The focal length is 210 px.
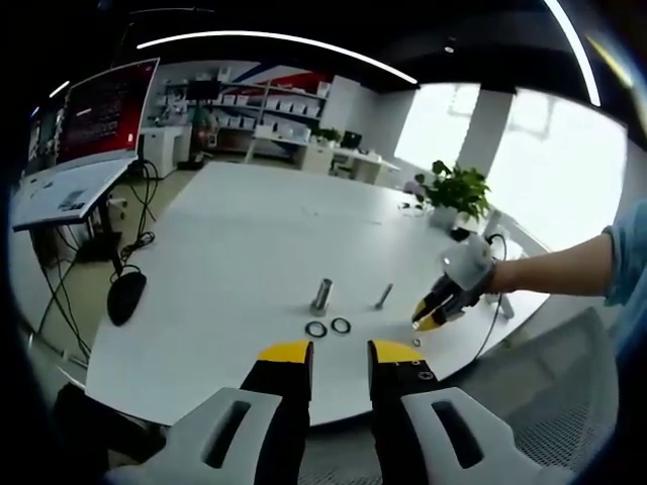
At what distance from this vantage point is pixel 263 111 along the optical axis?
4400 millimetres

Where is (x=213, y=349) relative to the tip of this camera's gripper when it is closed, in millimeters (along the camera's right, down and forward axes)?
(-170, 95, 114)

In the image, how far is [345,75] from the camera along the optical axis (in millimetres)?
4386

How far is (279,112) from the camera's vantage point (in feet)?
14.855

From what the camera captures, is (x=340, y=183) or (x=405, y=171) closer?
(x=340, y=183)

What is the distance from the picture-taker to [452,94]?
264.8cm

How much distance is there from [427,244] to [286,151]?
5168 mm

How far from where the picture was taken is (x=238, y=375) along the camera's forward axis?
0.721ft

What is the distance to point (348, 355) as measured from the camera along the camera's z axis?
300mm

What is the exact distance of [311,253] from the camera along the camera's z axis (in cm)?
51.0

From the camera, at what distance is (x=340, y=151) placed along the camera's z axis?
3.210 m

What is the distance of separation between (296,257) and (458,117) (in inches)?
143.31

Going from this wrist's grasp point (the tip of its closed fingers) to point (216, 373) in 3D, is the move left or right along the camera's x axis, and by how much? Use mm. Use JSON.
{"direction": "left", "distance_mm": 154}

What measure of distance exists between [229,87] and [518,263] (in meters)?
6.277

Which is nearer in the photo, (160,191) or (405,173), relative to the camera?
(160,191)

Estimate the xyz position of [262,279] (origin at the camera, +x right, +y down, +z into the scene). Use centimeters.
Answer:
(-14.3, 6.5, 38.7)

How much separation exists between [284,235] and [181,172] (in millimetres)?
3742

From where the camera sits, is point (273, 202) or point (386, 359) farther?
point (273, 202)

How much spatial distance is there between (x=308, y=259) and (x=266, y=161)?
15.504ft

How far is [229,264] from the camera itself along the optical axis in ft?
1.290

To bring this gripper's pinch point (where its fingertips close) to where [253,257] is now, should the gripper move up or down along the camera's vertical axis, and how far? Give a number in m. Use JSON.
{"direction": "up", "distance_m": 0.025}

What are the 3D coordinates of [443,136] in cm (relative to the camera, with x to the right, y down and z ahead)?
(179.2, -183.3, 296.0)

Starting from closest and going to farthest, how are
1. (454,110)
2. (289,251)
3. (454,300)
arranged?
1. (454,300)
2. (289,251)
3. (454,110)

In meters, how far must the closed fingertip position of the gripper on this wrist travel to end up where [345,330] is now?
0.233

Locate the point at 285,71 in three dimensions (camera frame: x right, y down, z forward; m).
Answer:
(-1.354, -4.569, 4.108)

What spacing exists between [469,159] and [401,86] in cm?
303.6

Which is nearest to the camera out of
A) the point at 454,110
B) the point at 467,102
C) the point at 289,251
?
the point at 289,251
